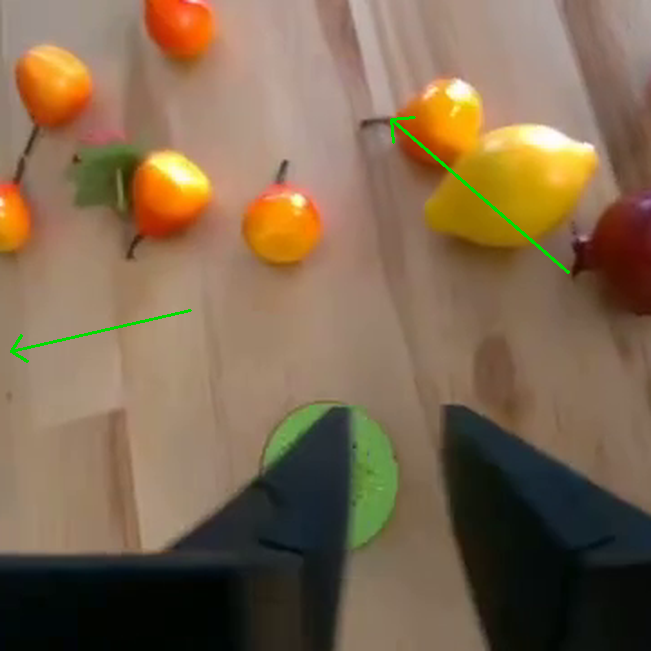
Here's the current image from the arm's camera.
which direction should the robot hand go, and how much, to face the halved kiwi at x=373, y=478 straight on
Left by 0.3 cm, down by 6.3 cm
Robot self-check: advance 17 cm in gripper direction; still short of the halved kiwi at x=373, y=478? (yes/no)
No
